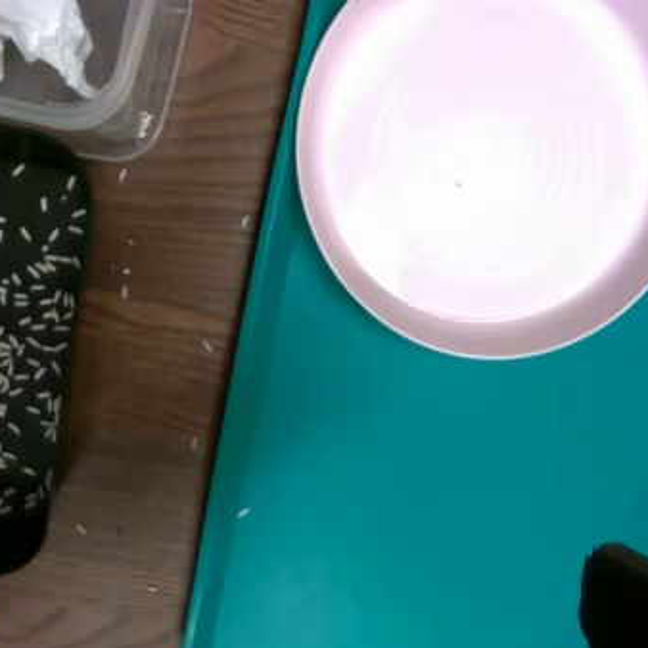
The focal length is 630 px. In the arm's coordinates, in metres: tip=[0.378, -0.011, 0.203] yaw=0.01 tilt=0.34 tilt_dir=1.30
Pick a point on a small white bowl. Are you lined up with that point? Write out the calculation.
Small white bowl: at (505, 114)
Going straight down, the gripper lands at: (244, 364)
Offset right in the image ≈ 0.121 m
Offset up in the image ≈ 0.117 m
Image right, in the arm's axes = (cos(yaw), sin(yaw)) = (cos(0.01), sin(0.01)) = (1.000, 0.010)
Image up, in the arm's axes = (-sin(yaw), cos(yaw)) = (-0.010, 1.000)
Move = offset right · image right + offset up · image up = 0.121 · (1.000, 0.010) + 0.117 · (-0.010, 1.000) = (0.120, 0.118) m
Goal = tip + move = (0.378, -0.011) + (0.120, 0.118) = (0.498, 0.107) m
Distance to move = √(0.120² + 0.118²) = 0.168 m
Lined up (within 0.02 m)? 0.168 ≥ 0.02, so no
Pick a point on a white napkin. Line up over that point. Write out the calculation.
White napkin: at (58, 46)
Going straight down, the gripper lands at: (244, 364)
Offset right in the image ≈ -0.073 m
Offset up in the image ≈ 0.131 m
Image right, in the arm's axes = (cos(yaw), sin(yaw)) = (cos(0.01), sin(0.01)) = (1.000, 0.010)
Image up, in the arm's axes = (-sin(yaw), cos(yaw)) = (-0.010, 1.000)
Move = offset right · image right + offset up · image up = -0.073 · (1.000, 0.010) + 0.131 · (-0.010, 1.000) = (-0.074, 0.130) m
Goal = tip + move = (0.378, -0.011) + (-0.074, 0.130) = (0.304, 0.119) m
Distance to move = √((-0.074)² + 0.130²) = 0.150 m
Lined up to begin with (within 0.02 m)? 0.150 ≥ 0.02, so no
